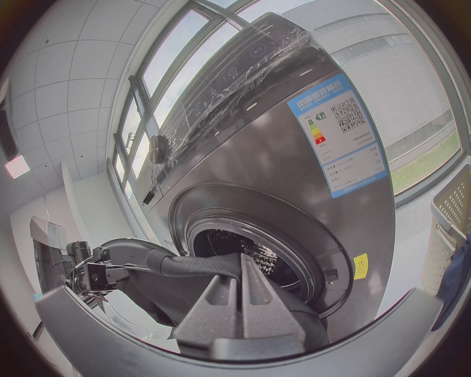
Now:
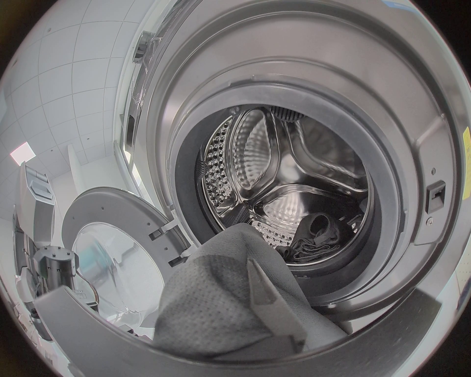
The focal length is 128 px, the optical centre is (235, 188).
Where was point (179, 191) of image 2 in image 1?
[195, 250]
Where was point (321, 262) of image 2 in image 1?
[289, 289]
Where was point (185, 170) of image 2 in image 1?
[199, 238]
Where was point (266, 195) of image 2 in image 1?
hidden
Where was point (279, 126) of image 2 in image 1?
hidden
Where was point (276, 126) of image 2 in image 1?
hidden
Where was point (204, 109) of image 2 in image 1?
[217, 229]
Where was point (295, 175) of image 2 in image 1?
hidden
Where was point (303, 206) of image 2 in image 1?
hidden
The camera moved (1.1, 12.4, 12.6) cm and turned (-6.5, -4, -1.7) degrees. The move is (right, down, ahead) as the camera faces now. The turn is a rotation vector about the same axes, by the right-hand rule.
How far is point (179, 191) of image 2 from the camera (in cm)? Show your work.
Same point in image 1: (195, 250)
Lens distortion: too large to triangulate
Depth ≈ 22.3 cm
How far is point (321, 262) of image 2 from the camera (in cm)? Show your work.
Same point in image 1: (289, 289)
Lens distortion: too large to triangulate
Depth ≈ 18.2 cm
